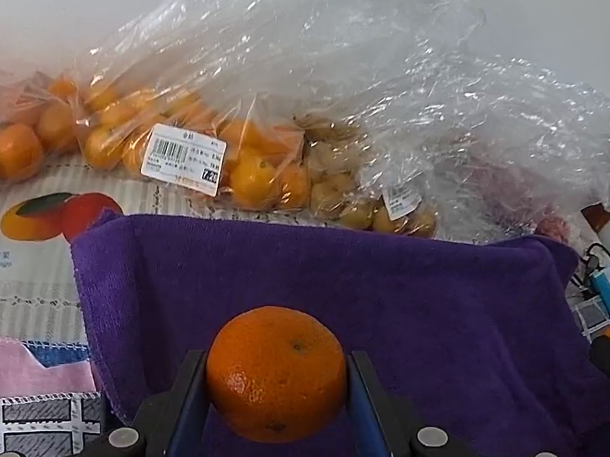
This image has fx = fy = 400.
In reality, the orange is 3.9 cm wide.
